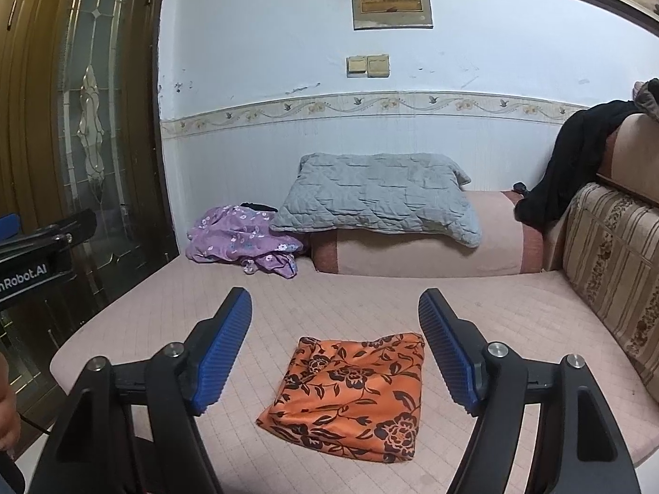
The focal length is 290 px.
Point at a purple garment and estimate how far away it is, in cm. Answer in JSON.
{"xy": [231, 234], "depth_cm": 101.9}
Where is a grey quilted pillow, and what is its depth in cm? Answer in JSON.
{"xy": [383, 193], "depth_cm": 88.6}
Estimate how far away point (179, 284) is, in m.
0.853
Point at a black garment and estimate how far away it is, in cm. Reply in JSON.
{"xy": [568, 159], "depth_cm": 75.3}
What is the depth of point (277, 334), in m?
0.640
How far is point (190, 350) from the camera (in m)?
0.078
